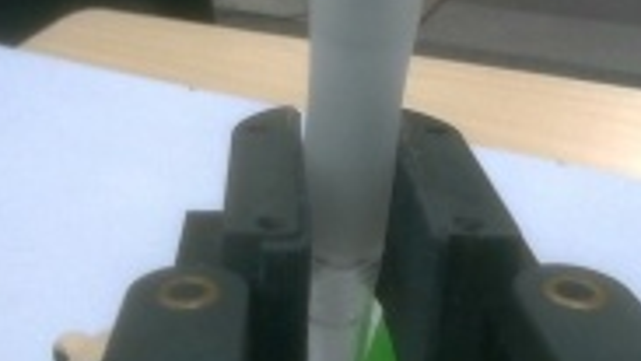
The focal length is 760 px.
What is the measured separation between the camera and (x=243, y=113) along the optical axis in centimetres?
38.9

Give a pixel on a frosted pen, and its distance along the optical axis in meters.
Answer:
(362, 75), 0.079 meters

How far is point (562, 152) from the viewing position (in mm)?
363

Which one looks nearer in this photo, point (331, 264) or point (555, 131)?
point (331, 264)

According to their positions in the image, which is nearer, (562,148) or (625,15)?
(562,148)

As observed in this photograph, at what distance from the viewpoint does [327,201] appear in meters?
0.088

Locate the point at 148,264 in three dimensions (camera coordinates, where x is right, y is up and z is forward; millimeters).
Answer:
(-70, -34, 308)

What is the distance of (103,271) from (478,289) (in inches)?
10.09

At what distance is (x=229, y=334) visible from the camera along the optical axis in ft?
0.206

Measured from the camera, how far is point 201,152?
0.365 meters

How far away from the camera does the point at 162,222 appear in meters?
0.328

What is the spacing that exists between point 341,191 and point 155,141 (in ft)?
0.994

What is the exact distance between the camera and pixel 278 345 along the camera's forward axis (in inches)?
2.96

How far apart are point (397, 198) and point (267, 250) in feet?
0.067

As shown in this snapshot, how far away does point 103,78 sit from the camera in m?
0.435

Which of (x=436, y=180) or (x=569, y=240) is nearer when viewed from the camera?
(x=436, y=180)

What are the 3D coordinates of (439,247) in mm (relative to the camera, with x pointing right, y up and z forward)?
(11, -6, 74)
